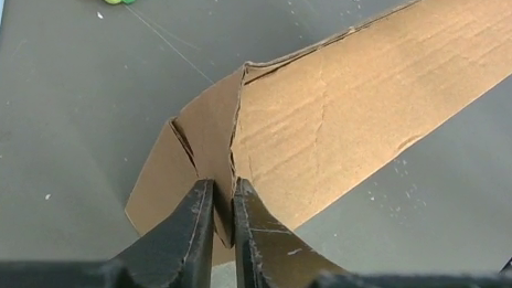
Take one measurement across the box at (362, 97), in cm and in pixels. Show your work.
Actual size ≈ 6.2 cm
Edge pixels: (323, 41), (400, 151)
Size in pixels = √((400 − 323)² + (151 − 41)²) = 134 px
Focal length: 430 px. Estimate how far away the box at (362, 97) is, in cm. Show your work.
Depth = focal length × actual size ÷ size in pixels = 430 × 6.2 ÷ 134 = 19.9 cm
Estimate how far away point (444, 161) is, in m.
0.44
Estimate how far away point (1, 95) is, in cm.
32.6
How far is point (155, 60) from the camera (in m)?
0.38
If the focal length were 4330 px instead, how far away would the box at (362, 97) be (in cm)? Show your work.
Depth = focal length × actual size ÷ size in pixels = 4330 × 6.2 ÷ 134 = 200.3 cm
